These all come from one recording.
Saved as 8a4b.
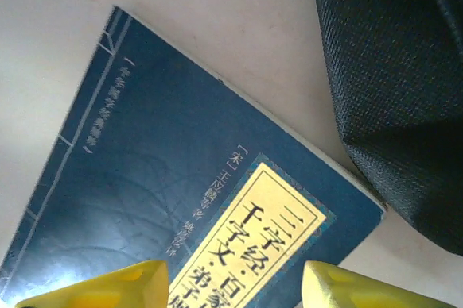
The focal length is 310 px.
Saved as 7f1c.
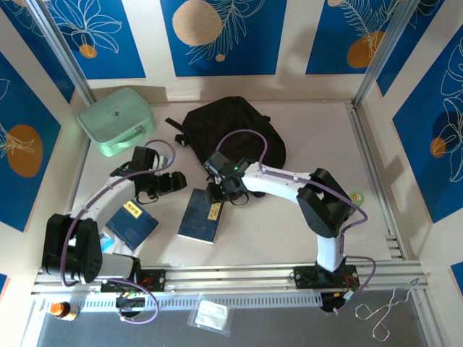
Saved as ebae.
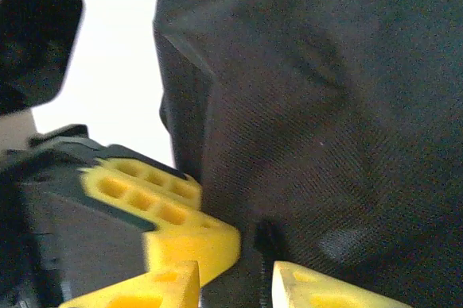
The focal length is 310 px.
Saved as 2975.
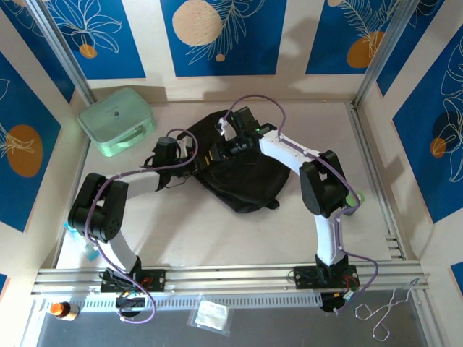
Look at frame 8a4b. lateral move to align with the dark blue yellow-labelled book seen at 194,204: 1.7 centimeters left
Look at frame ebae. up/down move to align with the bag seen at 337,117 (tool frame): 4.2 centimeters up
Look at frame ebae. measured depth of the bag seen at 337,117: 9.8 centimeters
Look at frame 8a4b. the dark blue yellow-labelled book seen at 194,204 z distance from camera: 13.0 centimeters
